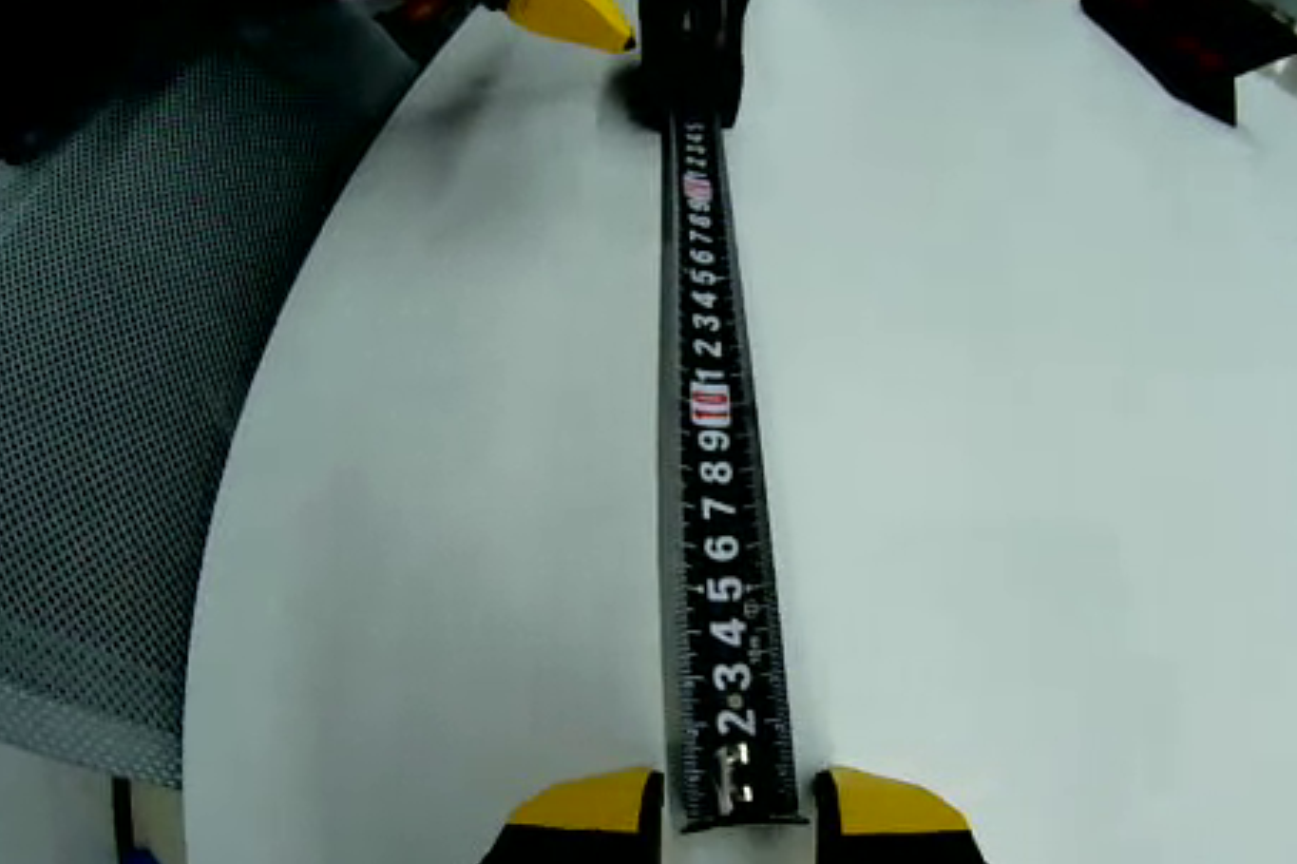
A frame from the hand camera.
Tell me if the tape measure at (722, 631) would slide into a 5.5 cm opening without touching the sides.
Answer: yes
